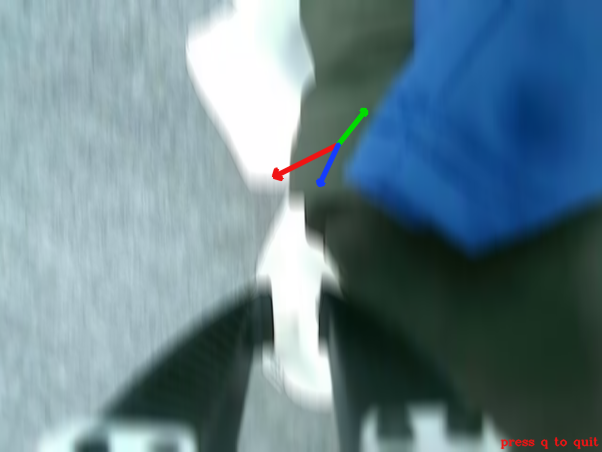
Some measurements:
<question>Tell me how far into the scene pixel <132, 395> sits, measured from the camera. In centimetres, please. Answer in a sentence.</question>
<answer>It's 8.6 centimetres away.</answer>
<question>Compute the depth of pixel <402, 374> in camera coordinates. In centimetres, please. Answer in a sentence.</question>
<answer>I'd say 9.1 centimetres.</answer>
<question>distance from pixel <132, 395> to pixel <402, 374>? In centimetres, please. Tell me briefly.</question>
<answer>Close to 5.6 centimetres.</answer>
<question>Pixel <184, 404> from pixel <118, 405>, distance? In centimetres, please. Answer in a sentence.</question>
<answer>That's roughly 1.2 centimetres.</answer>
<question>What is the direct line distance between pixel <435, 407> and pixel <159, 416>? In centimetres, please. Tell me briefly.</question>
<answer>Best guess: 5.2 centimetres.</answer>
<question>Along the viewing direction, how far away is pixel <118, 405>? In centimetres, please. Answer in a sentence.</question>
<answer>It's about 8.3 centimetres away.</answer>
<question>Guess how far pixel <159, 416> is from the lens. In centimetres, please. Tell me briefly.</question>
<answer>8.1 centimetres.</answer>
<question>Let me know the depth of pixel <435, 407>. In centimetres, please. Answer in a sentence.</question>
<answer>The depth is 8.2 centimetres.</answer>
